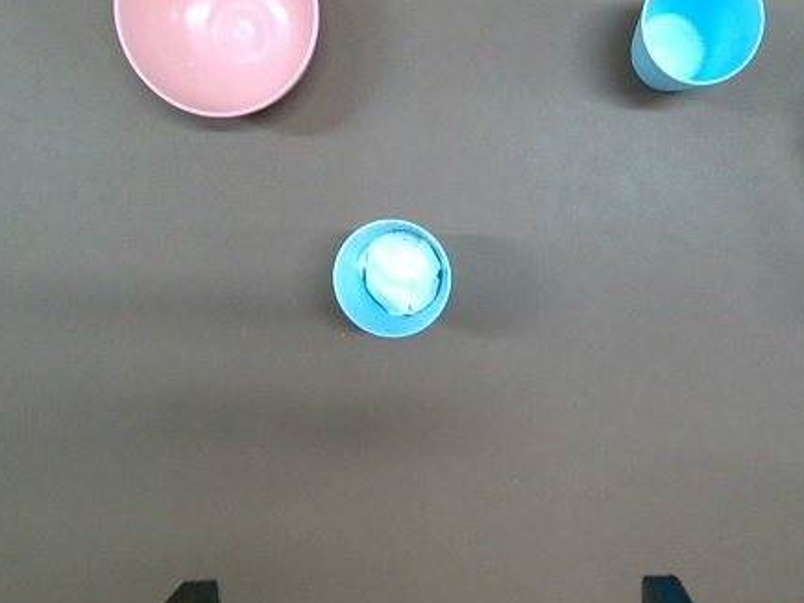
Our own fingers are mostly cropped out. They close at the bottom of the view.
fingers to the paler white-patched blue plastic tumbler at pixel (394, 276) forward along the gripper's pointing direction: 14 inches
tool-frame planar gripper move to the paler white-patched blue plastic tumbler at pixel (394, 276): left: 2 inches, up: 2 inches
